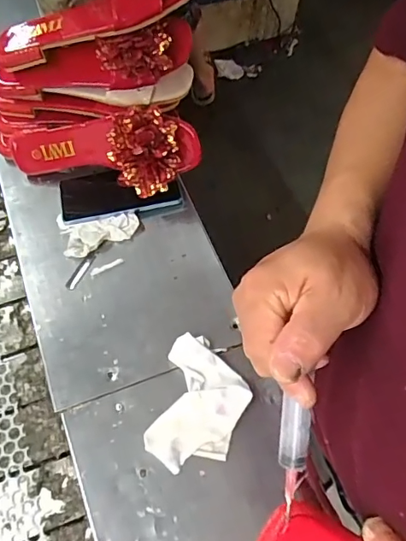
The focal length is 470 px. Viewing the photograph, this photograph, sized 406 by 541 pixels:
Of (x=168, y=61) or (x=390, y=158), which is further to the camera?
(x=168, y=61)

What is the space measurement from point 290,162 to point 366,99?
1523 mm

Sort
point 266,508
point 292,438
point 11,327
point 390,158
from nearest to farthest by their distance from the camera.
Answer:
point 292,438 < point 390,158 < point 266,508 < point 11,327

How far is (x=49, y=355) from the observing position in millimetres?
541

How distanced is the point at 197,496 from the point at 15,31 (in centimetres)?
56.4

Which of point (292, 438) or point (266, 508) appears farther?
point (266, 508)

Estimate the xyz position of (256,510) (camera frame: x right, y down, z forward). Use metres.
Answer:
(0.053, 0.241, 0.492)

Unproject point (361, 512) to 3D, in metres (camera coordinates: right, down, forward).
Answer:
(0.098, 0.150, 0.308)

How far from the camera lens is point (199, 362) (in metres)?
0.537

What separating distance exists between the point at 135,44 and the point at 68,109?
0.151 meters

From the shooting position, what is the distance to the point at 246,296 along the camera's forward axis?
0.278 metres

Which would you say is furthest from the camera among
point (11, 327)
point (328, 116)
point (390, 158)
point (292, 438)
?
point (328, 116)

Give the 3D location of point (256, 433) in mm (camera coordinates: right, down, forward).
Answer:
(57, 173, 515)

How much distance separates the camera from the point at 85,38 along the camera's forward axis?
0.523 metres

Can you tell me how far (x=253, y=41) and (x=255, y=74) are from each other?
126mm

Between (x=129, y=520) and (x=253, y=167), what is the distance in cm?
154.4

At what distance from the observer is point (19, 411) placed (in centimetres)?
54.1

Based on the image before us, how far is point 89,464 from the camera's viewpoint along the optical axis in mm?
491

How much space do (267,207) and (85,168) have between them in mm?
1238

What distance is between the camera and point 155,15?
1.672 ft

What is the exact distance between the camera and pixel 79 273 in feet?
1.940

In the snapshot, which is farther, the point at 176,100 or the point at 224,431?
the point at 176,100

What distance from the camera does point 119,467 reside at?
0.496 m
